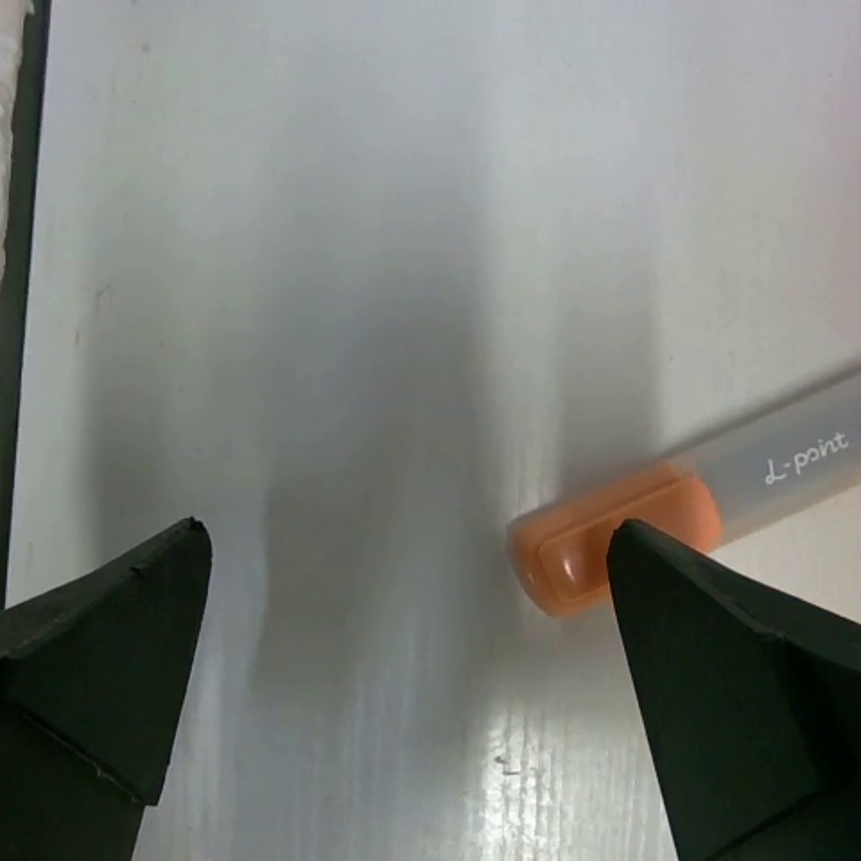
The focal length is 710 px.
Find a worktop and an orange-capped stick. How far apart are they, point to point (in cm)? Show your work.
Worktop: at (284, 268), depth: about 17.8 cm
Orange-capped stick: at (696, 512), depth: about 15.9 cm
Offset across the image: about 11.4 cm
Depth offset = 17.8 - 15.9 = 1.9 cm
Distance = sqrt(offset across the image^2 + depth offset^2) = sqrt(11.4^2 + 1.9^2) = 11.6 cm
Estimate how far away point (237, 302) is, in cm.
17.7
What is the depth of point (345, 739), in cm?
17.0
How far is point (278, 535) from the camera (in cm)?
17.3
